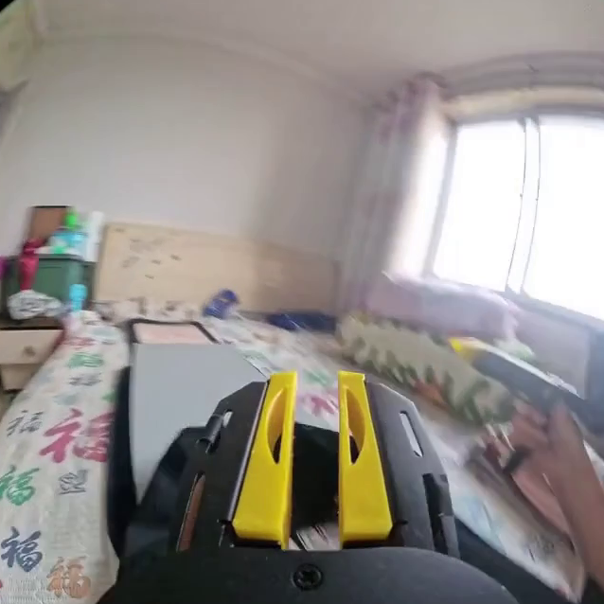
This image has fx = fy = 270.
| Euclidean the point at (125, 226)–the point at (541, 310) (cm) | 346.2 |
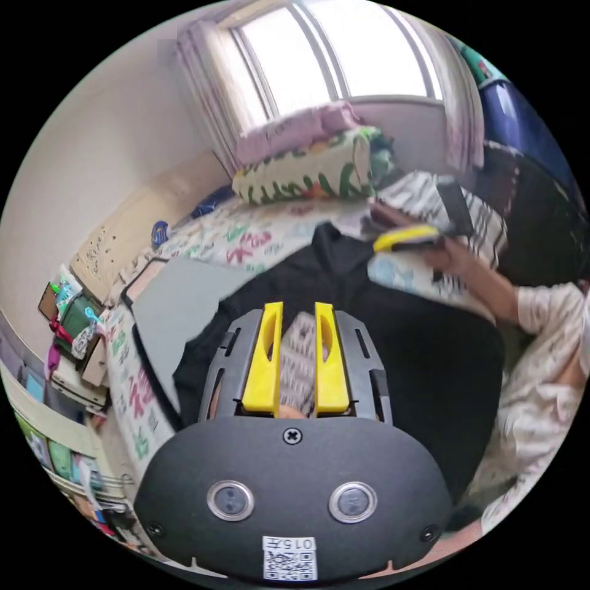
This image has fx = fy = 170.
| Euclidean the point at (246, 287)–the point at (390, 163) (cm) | 119.2 |
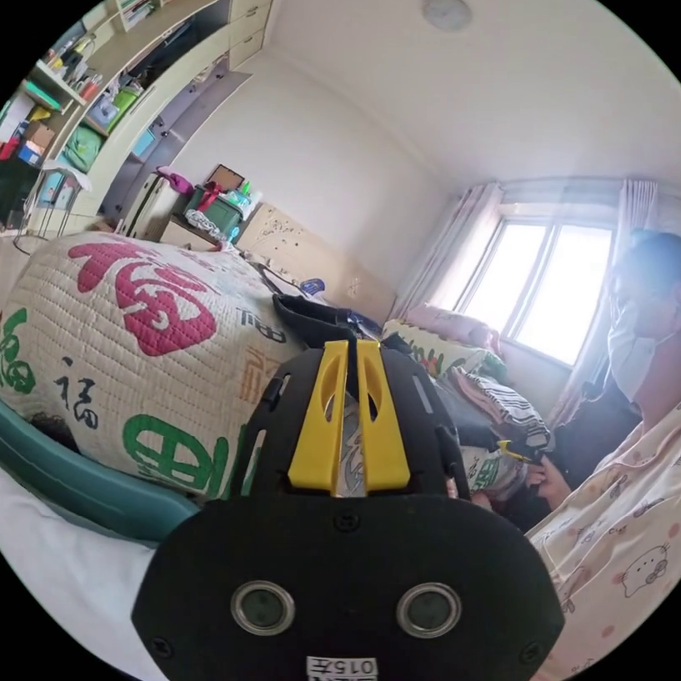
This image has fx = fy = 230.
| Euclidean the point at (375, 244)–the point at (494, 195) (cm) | 215.9 |
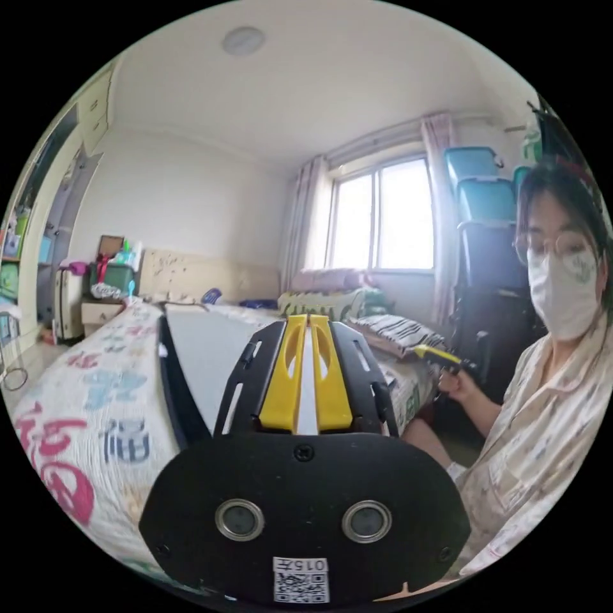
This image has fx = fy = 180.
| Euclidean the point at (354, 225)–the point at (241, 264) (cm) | 217.4 |
